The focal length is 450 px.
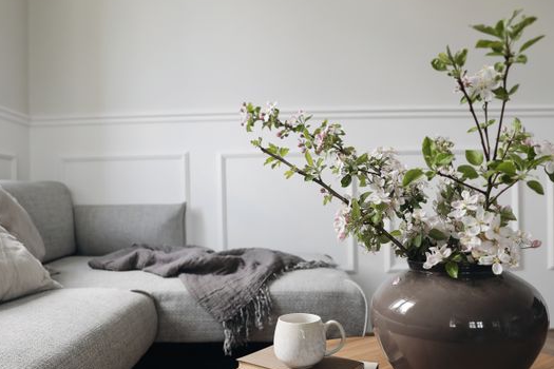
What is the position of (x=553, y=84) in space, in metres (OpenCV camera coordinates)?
(1.53, -0.55, 2.59)

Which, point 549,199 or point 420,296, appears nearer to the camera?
point 420,296

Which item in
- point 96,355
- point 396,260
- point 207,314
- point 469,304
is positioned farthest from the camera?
point 396,260

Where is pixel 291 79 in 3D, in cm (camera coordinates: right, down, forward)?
(8, -59, 257)

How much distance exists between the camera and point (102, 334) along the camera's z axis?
103cm

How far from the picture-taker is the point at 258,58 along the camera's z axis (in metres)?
2.57

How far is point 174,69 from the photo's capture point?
258cm

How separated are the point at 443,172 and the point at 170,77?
7.04 ft

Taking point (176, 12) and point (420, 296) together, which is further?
point (176, 12)

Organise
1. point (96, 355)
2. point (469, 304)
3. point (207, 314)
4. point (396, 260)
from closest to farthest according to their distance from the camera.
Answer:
point (469, 304) → point (96, 355) → point (207, 314) → point (396, 260)

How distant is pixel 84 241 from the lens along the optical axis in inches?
88.2

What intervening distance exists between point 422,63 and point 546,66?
684mm

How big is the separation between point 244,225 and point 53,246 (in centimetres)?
97

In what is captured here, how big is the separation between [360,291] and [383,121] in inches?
50.3

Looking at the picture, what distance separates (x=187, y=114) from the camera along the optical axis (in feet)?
8.36

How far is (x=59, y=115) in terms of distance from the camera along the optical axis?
8.46 ft

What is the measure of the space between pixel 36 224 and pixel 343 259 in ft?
5.05

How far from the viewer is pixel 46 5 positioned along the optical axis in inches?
103

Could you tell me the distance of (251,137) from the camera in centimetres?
251

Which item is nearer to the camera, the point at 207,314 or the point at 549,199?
the point at 207,314

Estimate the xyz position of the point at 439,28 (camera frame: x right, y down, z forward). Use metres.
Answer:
(0.90, -0.87, 2.59)

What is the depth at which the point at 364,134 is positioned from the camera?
8.37ft

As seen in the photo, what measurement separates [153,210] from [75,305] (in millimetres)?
1178
